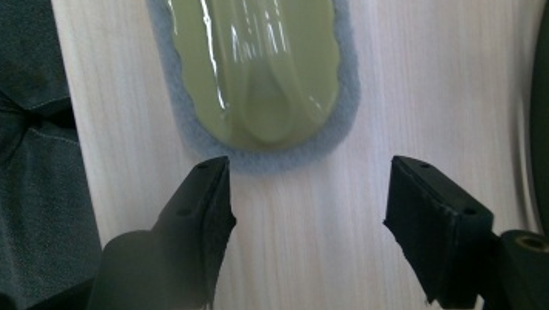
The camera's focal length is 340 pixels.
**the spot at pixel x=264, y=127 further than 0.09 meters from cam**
yes

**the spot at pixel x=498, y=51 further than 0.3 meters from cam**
no

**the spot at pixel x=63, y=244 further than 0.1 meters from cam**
yes

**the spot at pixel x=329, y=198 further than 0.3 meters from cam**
no

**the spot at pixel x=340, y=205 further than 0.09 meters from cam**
yes

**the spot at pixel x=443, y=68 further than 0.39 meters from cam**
no

